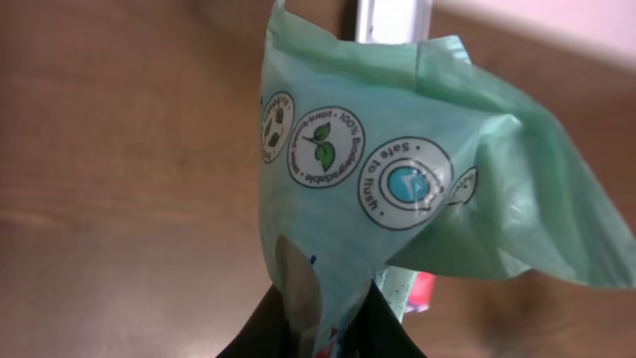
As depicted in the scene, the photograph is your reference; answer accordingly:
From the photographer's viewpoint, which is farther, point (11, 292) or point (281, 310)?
point (11, 292)

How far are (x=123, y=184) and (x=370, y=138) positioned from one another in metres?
0.321

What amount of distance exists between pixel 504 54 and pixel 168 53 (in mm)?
498

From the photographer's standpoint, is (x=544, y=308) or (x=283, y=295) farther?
(x=544, y=308)

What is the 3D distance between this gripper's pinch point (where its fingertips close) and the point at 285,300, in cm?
2.1

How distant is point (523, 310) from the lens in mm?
511

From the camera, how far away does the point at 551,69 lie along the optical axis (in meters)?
0.558

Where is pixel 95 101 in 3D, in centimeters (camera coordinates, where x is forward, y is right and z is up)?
(31.5, -22.2, 7.6)

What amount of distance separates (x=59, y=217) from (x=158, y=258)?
0.096m

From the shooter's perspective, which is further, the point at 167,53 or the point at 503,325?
the point at 503,325

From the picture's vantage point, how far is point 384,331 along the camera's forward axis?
63mm

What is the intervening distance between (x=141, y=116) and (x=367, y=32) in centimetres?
25.2

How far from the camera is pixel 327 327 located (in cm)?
7.1

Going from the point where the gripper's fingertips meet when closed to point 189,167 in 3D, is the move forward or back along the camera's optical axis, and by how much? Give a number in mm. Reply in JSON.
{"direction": "forward", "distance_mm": 249}

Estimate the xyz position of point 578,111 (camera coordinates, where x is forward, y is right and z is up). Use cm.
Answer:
(58.1, 47.0, 12.3)

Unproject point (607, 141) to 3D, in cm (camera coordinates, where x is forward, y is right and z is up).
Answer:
(61.0, 54.8, 7.2)

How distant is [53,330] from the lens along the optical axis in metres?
0.297

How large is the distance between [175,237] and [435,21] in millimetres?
454

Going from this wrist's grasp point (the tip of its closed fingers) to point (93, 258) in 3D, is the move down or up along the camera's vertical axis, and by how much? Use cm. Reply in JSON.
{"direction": "down", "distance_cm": 4.3}

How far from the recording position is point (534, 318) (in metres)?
0.519

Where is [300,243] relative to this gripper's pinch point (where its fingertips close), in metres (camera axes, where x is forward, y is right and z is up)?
(-0.018, -0.004, 0.019)

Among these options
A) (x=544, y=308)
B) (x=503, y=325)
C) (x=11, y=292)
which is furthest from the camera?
(x=544, y=308)

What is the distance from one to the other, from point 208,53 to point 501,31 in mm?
459

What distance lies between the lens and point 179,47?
0.344 metres

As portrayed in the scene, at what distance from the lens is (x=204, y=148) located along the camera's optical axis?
350 mm

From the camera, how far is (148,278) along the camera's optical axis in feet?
1.072

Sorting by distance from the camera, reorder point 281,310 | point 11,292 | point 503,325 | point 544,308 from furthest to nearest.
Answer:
point 544,308, point 503,325, point 11,292, point 281,310
